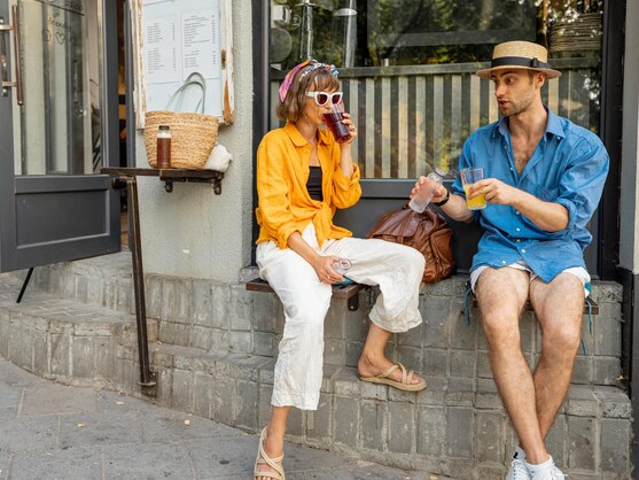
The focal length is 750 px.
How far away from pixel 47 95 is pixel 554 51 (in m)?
3.24

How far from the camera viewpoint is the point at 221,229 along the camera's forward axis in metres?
4.03

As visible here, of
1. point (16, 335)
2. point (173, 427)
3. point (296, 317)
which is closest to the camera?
point (296, 317)

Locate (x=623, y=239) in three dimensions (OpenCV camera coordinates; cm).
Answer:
(141, 0, 353)

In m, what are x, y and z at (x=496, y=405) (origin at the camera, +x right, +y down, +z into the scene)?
(0.77, 0.73, 3.33)

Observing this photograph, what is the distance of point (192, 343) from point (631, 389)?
221 cm

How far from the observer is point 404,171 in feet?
13.5

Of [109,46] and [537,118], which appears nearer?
[537,118]

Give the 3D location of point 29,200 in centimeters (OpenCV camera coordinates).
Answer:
(-176, -24, 455)

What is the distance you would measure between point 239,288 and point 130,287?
33.9 inches

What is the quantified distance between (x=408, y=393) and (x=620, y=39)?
1933 mm

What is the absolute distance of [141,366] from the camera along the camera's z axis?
155 inches

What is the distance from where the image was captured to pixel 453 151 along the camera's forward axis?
4090mm

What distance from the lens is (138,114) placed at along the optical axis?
4.29m

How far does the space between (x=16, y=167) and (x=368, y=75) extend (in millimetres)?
2165

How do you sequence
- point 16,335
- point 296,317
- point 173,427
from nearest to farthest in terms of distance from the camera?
point 296,317 < point 173,427 < point 16,335

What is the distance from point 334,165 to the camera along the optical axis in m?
3.65

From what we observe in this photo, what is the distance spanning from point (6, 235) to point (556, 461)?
3.20 m

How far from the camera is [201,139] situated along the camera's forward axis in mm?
3676

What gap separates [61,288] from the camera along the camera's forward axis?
4.93 meters

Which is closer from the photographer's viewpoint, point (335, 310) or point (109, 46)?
point (335, 310)

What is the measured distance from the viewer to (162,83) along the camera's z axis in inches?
165

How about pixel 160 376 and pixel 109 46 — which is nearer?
pixel 160 376
